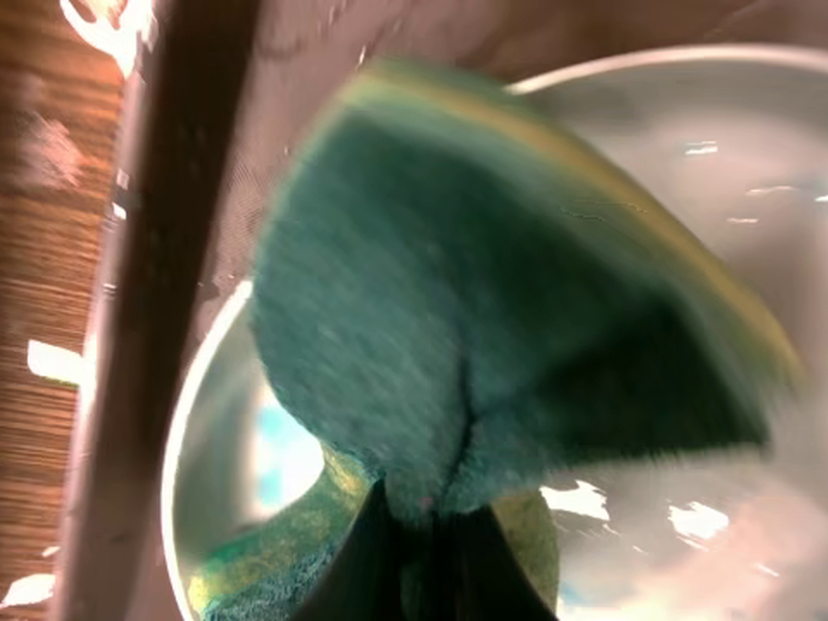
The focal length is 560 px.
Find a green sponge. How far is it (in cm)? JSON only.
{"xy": [509, 333], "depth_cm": 8.3}
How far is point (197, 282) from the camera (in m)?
0.109
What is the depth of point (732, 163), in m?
0.101
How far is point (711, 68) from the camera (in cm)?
9.8
